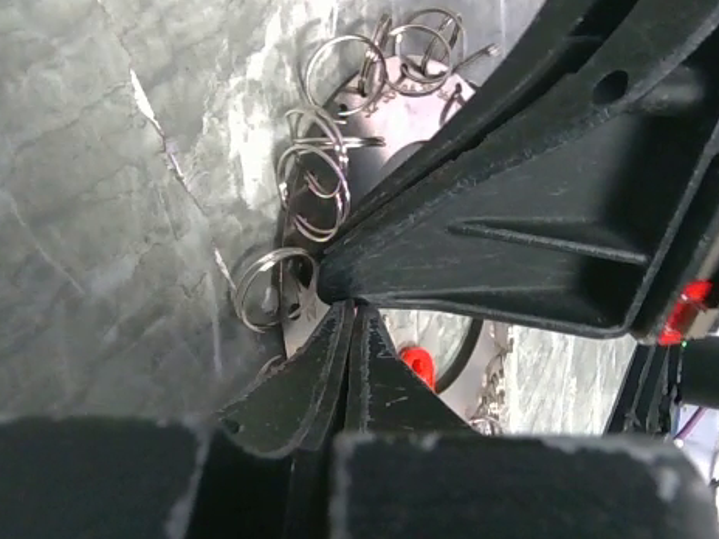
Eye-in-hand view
Comparing point (561, 129) and point (278, 499), the more distant object is point (561, 129).
Measured from the camera, point (544, 308) sits behind point (44, 209) by 4 centimeters.
In camera coordinates, point (24, 361) has a depth of 11 centimeters.
Weighing point (416, 335) against point (219, 347) for camera distance, the nearer is point (219, 347).
Point (24, 361) lies at a distance from point (561, 129) of about 11 centimeters.
The distance from point (544, 308) to point (416, 335) is 6 centimeters.
A string stretched from point (219, 347) to point (44, 209) would measure 5 centimeters.
